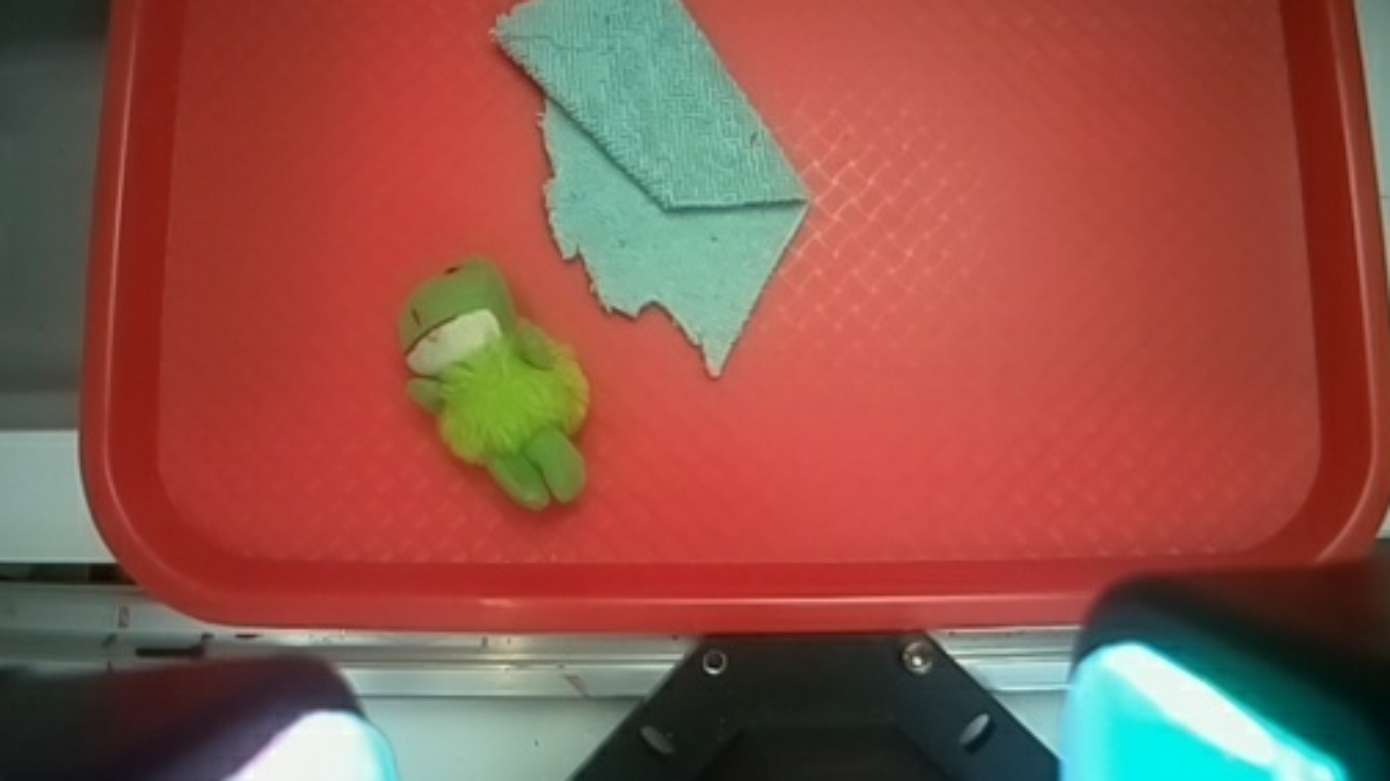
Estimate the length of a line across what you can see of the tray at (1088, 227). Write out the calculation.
Real span ≈ 40.5 cm
Edges: (100, 173), (1374, 173)
Apparent span = 1374 − 100 = 1274 px
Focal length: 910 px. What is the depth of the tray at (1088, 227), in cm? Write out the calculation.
Depth = focal length × real span / apparent span = 910 × 40.5 / 1274 = 28.9 cm
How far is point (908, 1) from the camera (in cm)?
29.1
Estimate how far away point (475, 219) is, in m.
0.286
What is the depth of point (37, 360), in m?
0.289
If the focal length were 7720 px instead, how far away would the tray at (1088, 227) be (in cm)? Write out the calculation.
Depth = focal length × real span / apparent span = 7720 × 40.5 / 1274 = 245.4 cm
